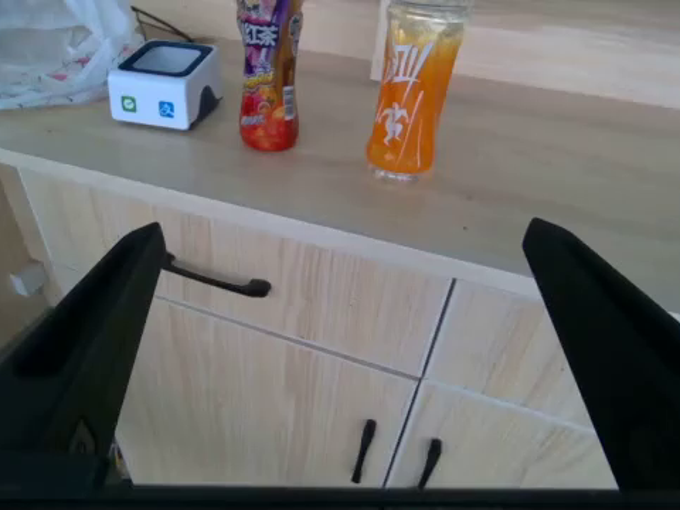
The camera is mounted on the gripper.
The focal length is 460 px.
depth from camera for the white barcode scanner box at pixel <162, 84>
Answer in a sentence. The distance between the camera and the white barcode scanner box at pixel <162, 84> comes out to 49.3 centimeters.
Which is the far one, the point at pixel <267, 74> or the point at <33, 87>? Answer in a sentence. Ranking the point at pixel <267, 74> and the point at <33, 87> by depth, the farther comes out as the point at <33, 87>.
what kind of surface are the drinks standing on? a light wooden countertop
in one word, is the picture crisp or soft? soft
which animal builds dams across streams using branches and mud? a beaver
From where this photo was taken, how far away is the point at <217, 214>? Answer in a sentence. Seen from the camera, the point at <217, 214> lies at a depth of 41.9 centimeters.
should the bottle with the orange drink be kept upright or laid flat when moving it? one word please upright
